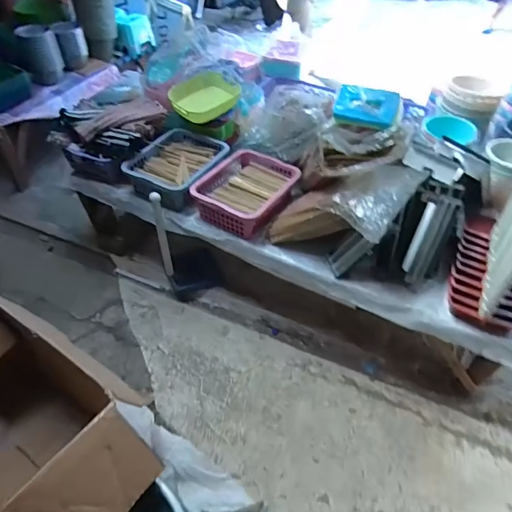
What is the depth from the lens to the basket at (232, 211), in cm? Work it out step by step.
Opposite edges: (209, 224), (275, 158)
True span parallel to the image plane ≈ 37.7 cm
Apparent span = √((275 − 209)² + (224 − 158)²) = 93 px
Focal length ≈ 400 px
Distance = focal length × true span ÷ apparent span = 400 × 37.7 ÷ 93 = 162.2 cm
